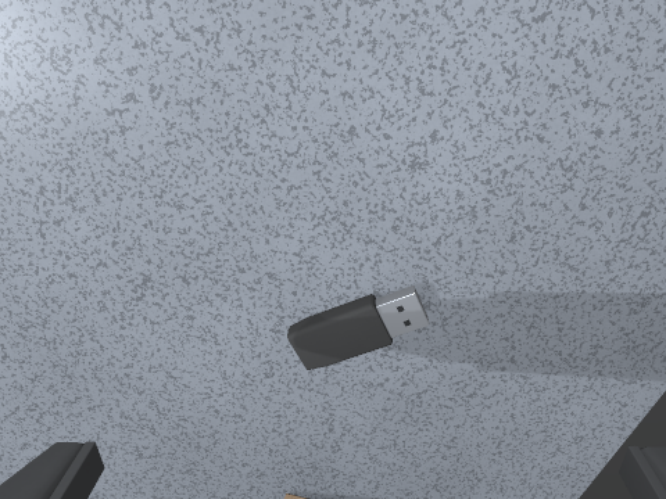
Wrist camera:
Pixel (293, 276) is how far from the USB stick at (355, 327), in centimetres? approx. 2.3 cm
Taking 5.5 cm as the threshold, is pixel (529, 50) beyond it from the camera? yes
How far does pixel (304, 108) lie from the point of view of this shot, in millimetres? approx. 116 mm
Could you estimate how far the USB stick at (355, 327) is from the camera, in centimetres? approx. 13.5 cm
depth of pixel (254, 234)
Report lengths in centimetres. approx. 13.2 cm
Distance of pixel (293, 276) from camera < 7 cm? no
